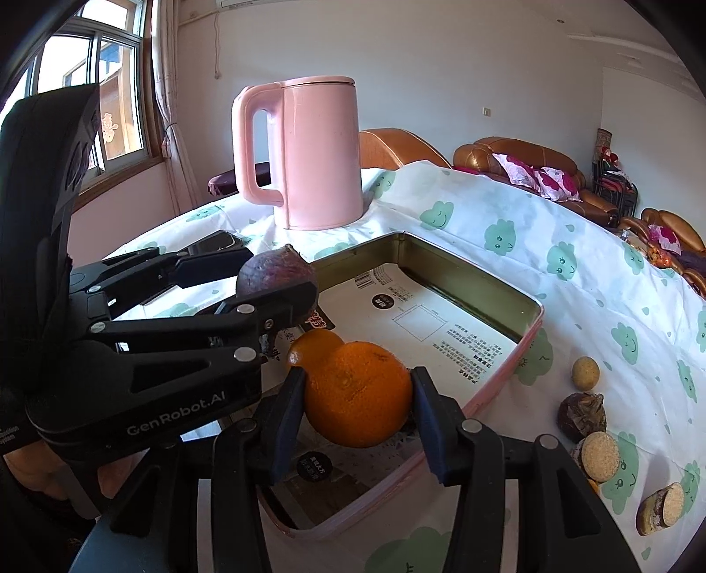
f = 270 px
<question>Is the point at column 250, row 218 less than 6 inches away from where the picture was taken? Write 1 for yes and 0 for no.</question>
<answer>0</answer>
<question>Which one is more distant from the lens: the tin at column 486, row 286 or the point at column 240, row 392?</question>
<answer>tin at column 486, row 286</answer>
<question>i need the depth for the point at column 346, row 420
(in inches) Just the number.</question>
<answer>3.7</answer>
